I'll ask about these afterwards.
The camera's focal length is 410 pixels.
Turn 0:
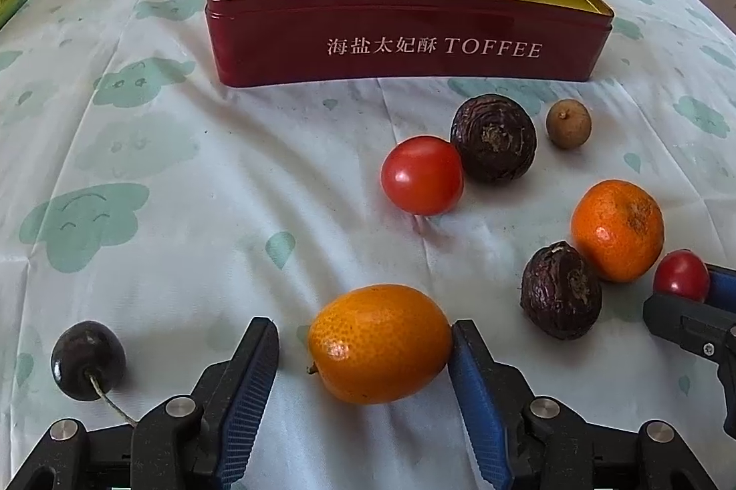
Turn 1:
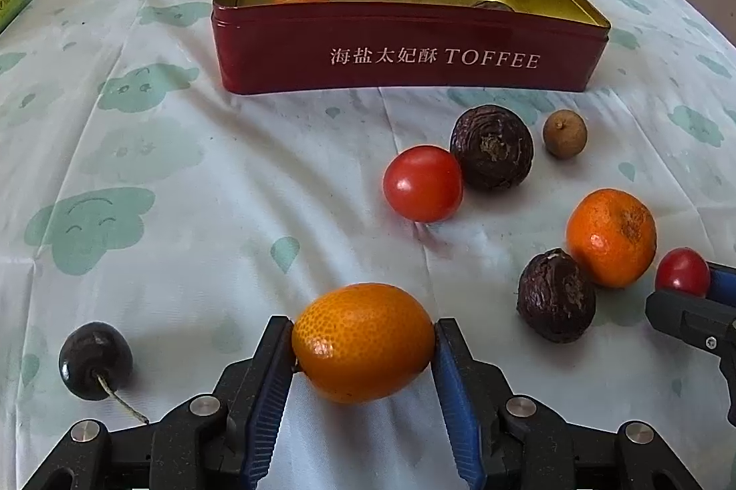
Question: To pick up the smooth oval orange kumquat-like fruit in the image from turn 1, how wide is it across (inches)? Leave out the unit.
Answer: 1.5

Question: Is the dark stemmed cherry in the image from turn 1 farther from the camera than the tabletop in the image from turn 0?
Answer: Nope.

